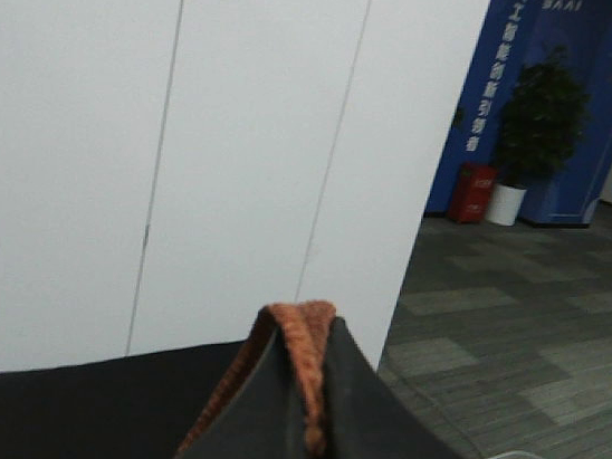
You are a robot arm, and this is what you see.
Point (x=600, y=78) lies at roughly 526.6 centimeters from the camera.
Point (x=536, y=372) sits 277.6 centimeters from the camera.
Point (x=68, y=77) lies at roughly 90.2 centimeters from the camera.
